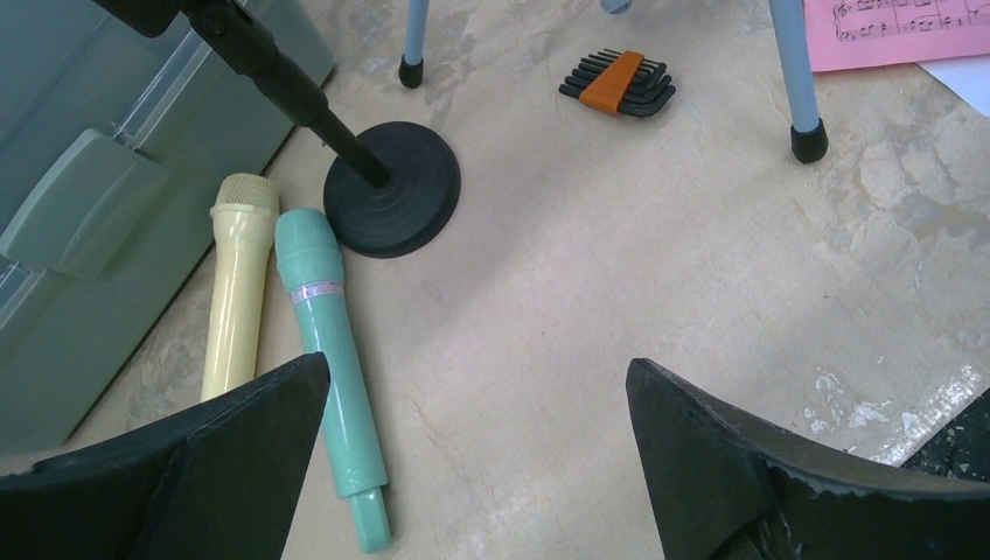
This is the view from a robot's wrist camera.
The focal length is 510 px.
Prompt: To increase the gap between the orange plastic clip and the teal microphone @ <307, 250> by moving only the orange plastic clip, do I sweep it right or left in the image?
Response: right

Prompt: If a pointer landed on the orange plastic clip when it was meant for the tan microphone @ <245, 210>, which direction would correct it, right or left?
Response: left

Prompt: If one arm comes in from the left edge of the photo and another from the right, which arm is nearer to the tan microphone @ <245, 210>, right or left?
Response: left

